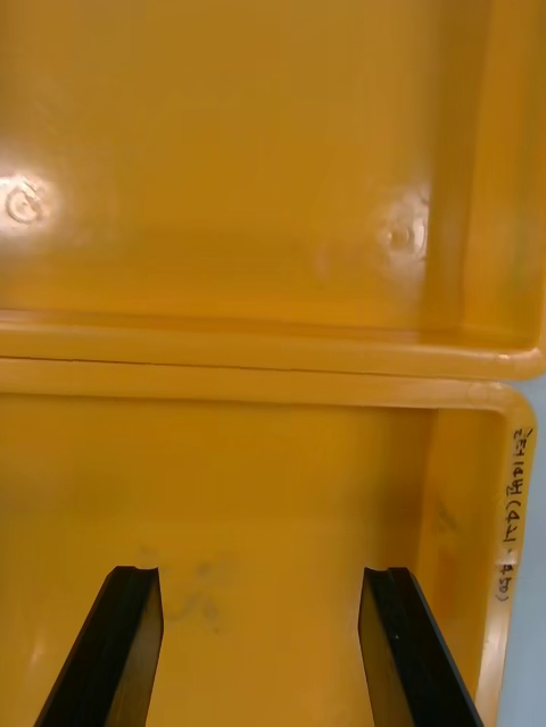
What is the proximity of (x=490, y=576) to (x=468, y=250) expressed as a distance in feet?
0.599

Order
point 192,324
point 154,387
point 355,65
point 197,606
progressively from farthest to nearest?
point 197,606 → point 355,65 → point 192,324 → point 154,387

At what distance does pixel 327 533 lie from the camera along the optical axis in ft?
0.920

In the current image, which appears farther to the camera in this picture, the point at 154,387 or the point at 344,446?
the point at 344,446

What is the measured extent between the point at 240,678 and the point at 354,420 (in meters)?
0.181

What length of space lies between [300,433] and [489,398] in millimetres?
107

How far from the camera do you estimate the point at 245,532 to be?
27.4 cm

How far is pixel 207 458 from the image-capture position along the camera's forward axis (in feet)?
0.875

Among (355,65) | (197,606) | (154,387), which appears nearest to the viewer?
(154,387)

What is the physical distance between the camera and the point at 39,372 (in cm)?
18.9

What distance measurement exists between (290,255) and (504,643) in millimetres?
244

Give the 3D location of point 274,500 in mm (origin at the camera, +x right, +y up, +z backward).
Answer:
(7, -84, -274)

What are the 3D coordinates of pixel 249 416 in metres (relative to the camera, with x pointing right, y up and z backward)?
(-0.008, -0.032, -0.267)

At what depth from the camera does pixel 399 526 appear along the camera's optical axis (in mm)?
286

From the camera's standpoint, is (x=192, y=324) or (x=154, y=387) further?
(x=192, y=324)

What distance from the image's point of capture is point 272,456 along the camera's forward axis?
271 mm

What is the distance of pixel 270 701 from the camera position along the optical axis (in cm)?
28.8

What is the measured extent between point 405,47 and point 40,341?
0.830ft

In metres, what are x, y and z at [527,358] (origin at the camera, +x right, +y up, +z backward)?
(0.126, 0.002, -0.212)

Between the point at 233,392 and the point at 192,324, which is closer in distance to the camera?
the point at 233,392

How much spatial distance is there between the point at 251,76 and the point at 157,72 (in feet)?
0.167

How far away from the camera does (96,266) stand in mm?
248

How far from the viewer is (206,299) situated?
256 mm
